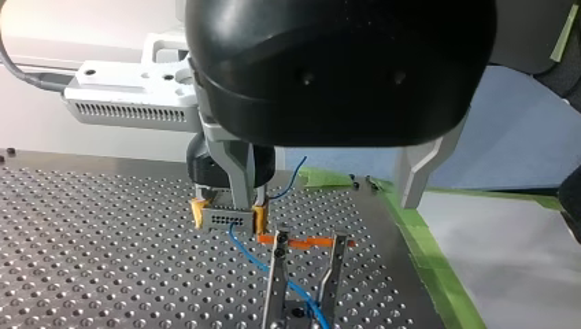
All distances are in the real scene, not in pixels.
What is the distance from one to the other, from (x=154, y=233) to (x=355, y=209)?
26.3 cm

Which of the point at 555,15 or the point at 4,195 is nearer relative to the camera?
the point at 4,195

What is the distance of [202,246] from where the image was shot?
44.2cm

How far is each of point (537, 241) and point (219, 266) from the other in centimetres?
42.6

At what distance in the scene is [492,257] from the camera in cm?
50.7

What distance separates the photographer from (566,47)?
0.953 metres

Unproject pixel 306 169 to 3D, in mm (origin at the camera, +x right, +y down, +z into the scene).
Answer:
(18, -13, 658)

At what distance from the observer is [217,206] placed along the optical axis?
36.0 cm

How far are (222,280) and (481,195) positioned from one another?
47.5 cm

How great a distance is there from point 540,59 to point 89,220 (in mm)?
1040

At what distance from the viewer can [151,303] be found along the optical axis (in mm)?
356

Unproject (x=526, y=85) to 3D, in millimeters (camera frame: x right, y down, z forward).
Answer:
(554, -220, 1000)

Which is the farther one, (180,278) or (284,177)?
(284,177)

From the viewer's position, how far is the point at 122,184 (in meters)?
0.550

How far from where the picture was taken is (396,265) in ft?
1.497

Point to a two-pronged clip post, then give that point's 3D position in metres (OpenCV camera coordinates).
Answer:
(278,274), at (-0.007, 0.041, 0.177)

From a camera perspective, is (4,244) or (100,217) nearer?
(4,244)

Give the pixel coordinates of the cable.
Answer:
[250, 255]

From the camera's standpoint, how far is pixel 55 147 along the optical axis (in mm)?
765
